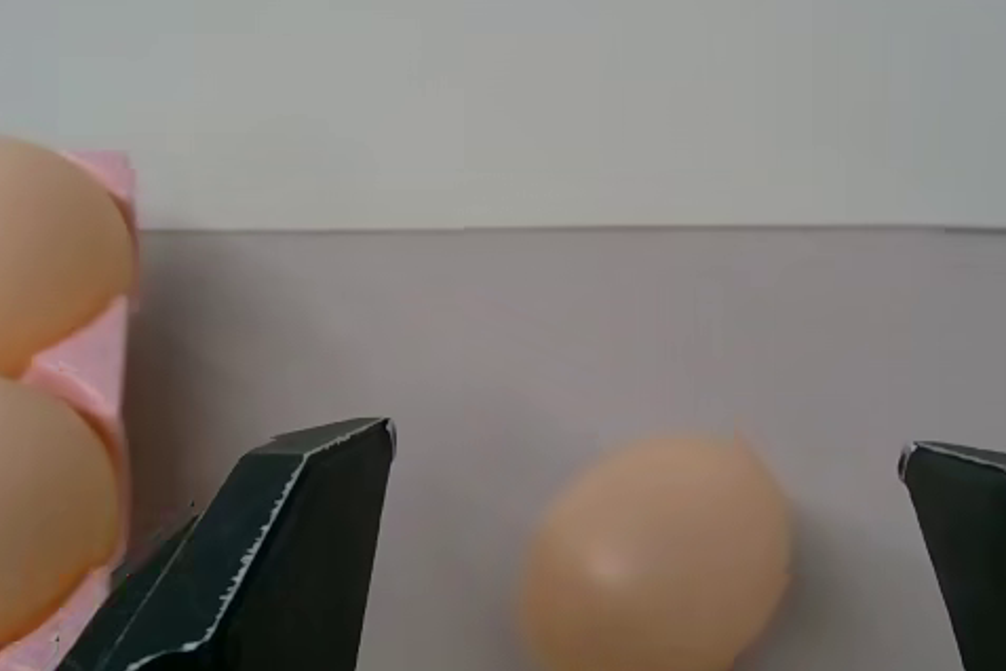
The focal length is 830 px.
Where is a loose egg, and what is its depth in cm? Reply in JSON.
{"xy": [656, 566], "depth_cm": 11.5}
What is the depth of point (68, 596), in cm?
11.0
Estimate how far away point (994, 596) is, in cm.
8.0
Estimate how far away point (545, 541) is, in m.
0.120
